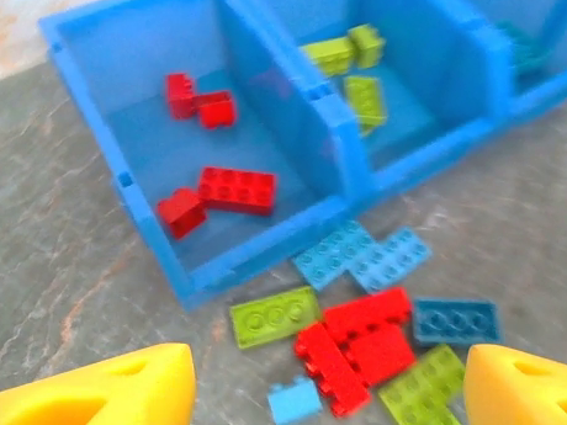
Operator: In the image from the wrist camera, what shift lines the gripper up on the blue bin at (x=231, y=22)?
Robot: 8.6 cm to the left; 1.7 cm up
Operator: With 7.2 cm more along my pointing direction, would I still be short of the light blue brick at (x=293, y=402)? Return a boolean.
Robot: True
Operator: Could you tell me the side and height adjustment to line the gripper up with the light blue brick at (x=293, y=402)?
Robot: 2.2 cm to the left; 19.4 cm down
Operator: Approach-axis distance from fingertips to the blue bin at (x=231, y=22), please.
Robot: 37.1 cm
